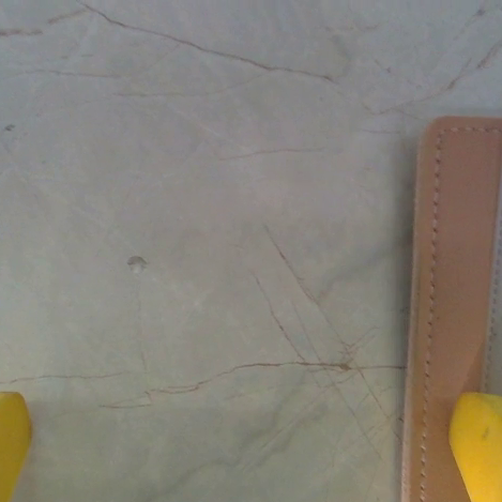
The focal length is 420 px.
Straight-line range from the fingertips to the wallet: 63 millimetres.
